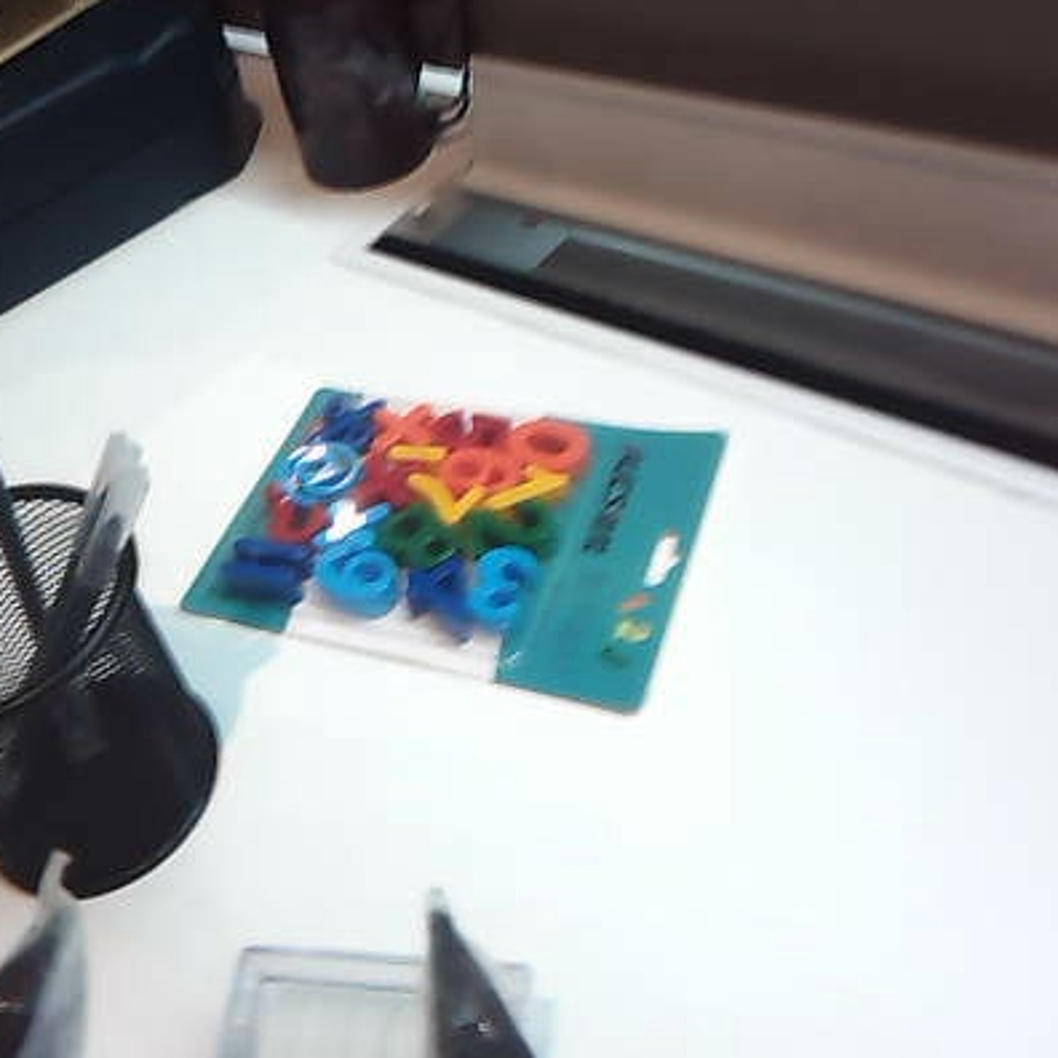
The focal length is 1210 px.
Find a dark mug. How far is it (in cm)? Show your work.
Location: (354, 30)
Endpoints: (282, 83), (469, 52)
Span in the image = sqrt((469 - 282)^2 + (83 - 52)^2) = 190 px
True span: about 10.0 cm
Distance = focal length * true span / span in the image = 1210 * 10.0 / 190 = 63.7 cm
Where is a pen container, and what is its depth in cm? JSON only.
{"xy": [86, 754], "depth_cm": 34.6}
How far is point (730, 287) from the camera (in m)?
0.530
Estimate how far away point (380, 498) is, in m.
0.464
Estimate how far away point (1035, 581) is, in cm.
39.0
